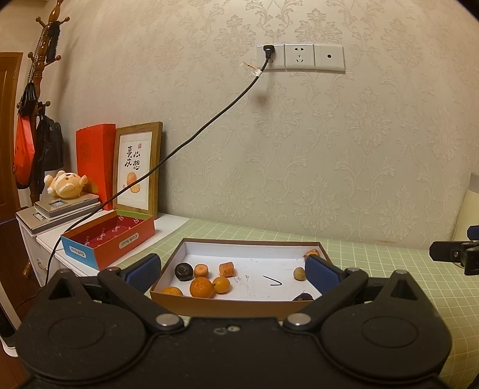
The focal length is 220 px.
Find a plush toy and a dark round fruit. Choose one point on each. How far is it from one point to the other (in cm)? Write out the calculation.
Plush toy: pixel (66, 185), depth ≈ 73.6 cm
Dark round fruit: pixel (183, 271), depth ≈ 43.0 cm
Difference across the image ≈ 64.0 cm
Depth difference = 73.6 − 43.0 = 30.6 cm
Distance = √(difference across the image² + depth difference²) = √(64.0² + 30.6²) = 70.9 cm
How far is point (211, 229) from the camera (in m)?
0.676
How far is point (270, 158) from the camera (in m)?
0.652
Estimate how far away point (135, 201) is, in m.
0.795
